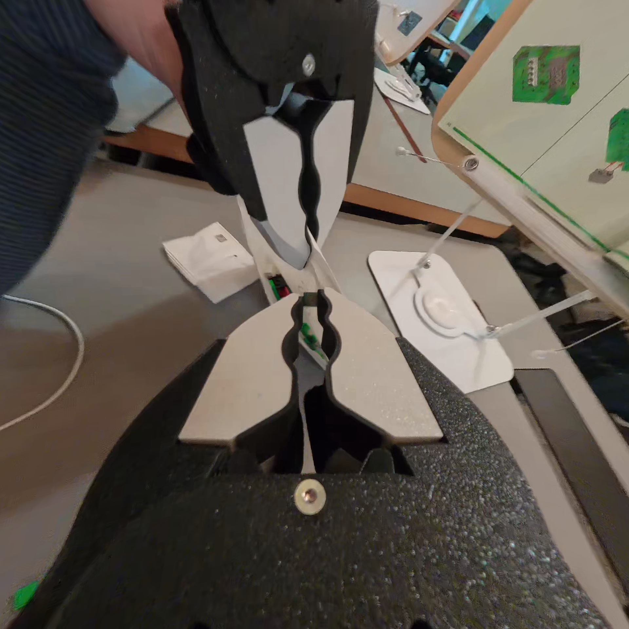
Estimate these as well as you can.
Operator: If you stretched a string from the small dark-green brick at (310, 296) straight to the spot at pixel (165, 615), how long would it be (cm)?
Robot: 12 cm
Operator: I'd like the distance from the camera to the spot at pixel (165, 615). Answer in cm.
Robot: 4 cm
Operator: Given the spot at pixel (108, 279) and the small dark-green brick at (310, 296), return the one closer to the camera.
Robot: the small dark-green brick at (310, 296)
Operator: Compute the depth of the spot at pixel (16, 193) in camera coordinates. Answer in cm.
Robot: 13 cm
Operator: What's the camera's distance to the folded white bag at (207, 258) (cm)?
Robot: 29 cm
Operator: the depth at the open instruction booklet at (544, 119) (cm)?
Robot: 22 cm
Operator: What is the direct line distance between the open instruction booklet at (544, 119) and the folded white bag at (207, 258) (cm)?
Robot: 34 cm
